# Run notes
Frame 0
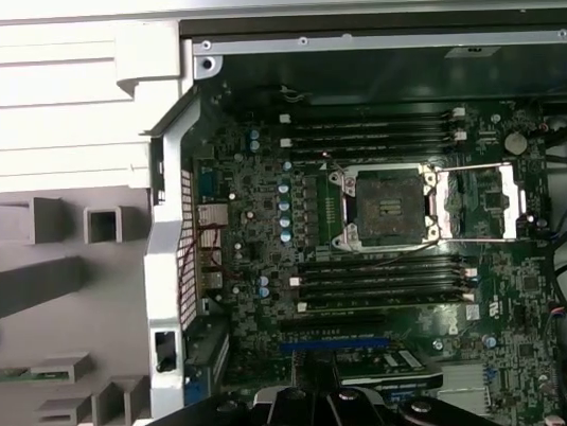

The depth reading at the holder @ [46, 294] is 12.7 in.
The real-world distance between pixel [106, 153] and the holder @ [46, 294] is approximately 5.2 in.
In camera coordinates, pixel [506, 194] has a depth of 12.6 in.
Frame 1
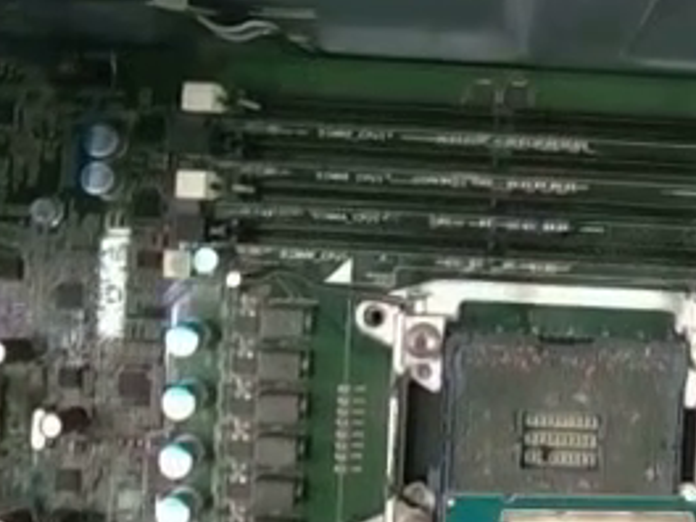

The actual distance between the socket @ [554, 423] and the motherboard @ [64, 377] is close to 4.7 in.
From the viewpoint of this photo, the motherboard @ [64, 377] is 10.7 in away.
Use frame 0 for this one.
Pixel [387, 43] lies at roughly 8.4 in from the camera.
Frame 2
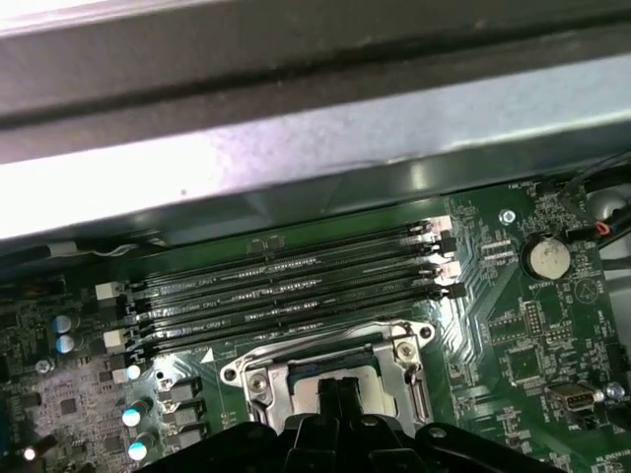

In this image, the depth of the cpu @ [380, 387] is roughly 7.1 in.
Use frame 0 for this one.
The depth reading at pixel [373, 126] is 14.3 in.
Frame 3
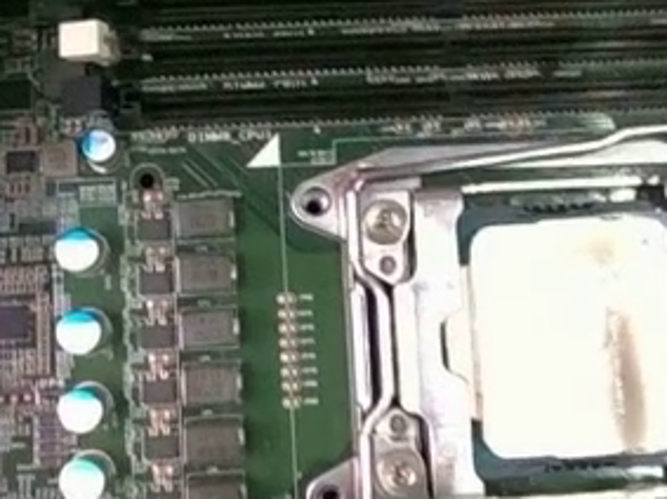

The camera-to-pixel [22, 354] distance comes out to 7.0 in.
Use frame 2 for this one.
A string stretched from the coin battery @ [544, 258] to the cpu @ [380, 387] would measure 4.0 in.
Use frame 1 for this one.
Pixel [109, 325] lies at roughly 10.7 in from the camera.
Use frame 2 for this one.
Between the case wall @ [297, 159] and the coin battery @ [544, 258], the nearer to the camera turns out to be the case wall.
